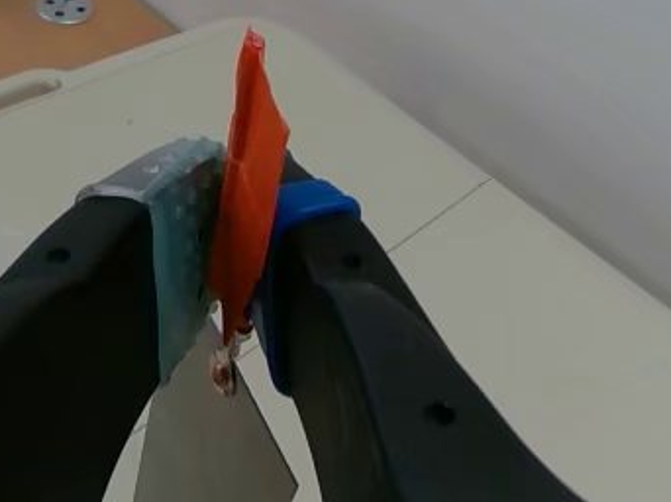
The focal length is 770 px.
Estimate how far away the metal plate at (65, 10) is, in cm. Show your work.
True size ≈ 7.2 cm
Edges: (36, 7), (91, 7)
Size in the image = 91 - 36 = 55 px
Depth = focal length × true size / size in the image = 770 × 7.2 / 55 = 100.8 cm
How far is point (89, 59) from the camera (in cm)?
97.4
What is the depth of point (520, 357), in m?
0.498
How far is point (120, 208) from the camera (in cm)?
10.1
